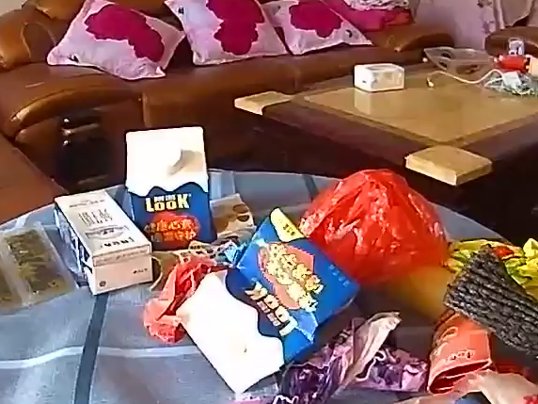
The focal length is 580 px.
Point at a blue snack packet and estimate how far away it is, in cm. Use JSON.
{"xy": [286, 291], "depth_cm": 35.0}
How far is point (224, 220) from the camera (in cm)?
55.5
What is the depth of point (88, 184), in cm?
203.2
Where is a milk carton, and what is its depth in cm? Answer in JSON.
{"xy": [168, 187], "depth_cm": 51.5}
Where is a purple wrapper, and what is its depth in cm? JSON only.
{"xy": [295, 399], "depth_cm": 32.9}
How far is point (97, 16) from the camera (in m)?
2.363
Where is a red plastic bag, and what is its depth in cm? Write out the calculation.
Location: (366, 220)
Endpoints: (333, 184), (420, 272)
Apparent size = √((420 − 333)² + (272 − 184)²) = 124 px
True size ≈ 9.3 cm
Depth = focal length × true size / apparent size = 580 × 9.3 / 124 = 43.5 cm
